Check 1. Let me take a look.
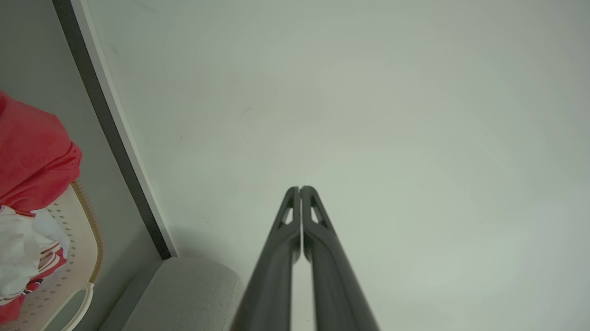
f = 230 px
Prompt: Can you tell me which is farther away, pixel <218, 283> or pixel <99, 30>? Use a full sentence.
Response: For pixel <218, 283> versus pixel <99, 30>, the deeper object is pixel <218, 283>.

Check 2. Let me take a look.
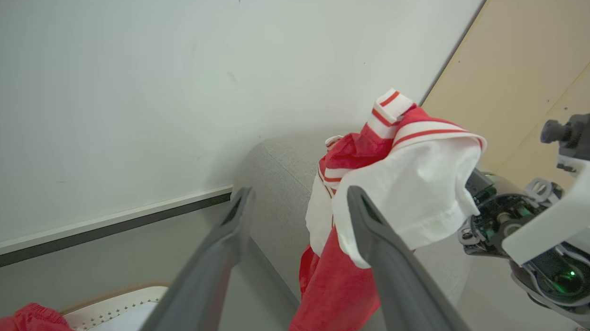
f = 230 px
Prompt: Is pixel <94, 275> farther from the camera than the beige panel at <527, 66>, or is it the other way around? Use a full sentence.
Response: Of pixel <94, 275> and the beige panel at <527, 66>, the more distant from the viewpoint is the beige panel at <527, 66>.

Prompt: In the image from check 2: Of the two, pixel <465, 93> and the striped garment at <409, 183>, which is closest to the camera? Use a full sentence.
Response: Between pixel <465, 93> and the striped garment at <409, 183>, the one closer to the camera is the striped garment at <409, 183>.

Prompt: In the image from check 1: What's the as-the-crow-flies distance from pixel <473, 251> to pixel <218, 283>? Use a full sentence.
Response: Going straight from pixel <473, 251> to pixel <218, 283> covers 32.4 inches.

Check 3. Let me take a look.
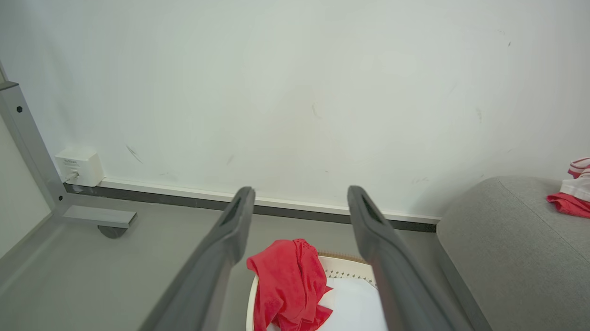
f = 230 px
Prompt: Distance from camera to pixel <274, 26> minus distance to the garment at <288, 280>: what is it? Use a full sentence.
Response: The depth gap between the garment at <288, 280> and the farther pixel <274, 26> is 2.9 inches.

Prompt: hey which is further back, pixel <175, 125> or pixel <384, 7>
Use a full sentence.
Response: Ranking pixel <175, 125> and pixel <384, 7> by depth, the farther comes out as pixel <175, 125>.

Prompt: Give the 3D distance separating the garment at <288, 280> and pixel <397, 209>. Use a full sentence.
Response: Going straight from the garment at <288, 280> to pixel <397, 209> covers 20.2 inches.

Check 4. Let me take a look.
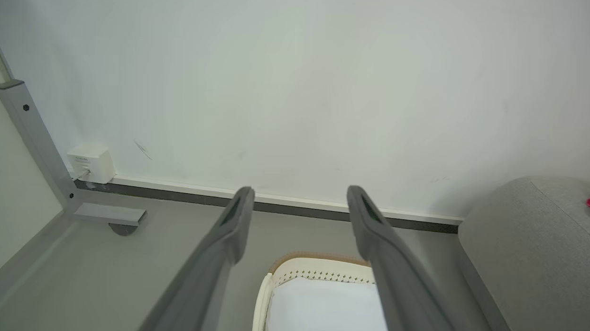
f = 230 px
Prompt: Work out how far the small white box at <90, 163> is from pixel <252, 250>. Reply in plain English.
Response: Straight-line distance, the small white box at <90, 163> to pixel <252, 250>: 19.8 inches.

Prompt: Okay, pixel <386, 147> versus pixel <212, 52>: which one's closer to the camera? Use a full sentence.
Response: In this photo, of pixel <386, 147> and pixel <212, 52>, the one closer to the camera is pixel <212, 52>.

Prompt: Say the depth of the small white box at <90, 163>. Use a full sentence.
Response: In camera coordinates, the small white box at <90, 163> has a depth of 24.2 inches.

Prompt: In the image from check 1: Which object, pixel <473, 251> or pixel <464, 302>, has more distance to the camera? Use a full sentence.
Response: Of pixel <473, 251> and pixel <464, 302>, the one farther from the camera is pixel <464, 302>.

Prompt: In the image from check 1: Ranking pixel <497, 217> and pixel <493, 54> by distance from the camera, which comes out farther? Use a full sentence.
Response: Of the two, pixel <497, 217> and pixel <493, 54>, the farther is pixel <497, 217>.

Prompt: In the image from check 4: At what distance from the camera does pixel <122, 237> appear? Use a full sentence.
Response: The z-distance from the camera to pixel <122, 237> is 23.8 inches.

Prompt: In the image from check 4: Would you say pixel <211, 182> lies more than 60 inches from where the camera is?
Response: no

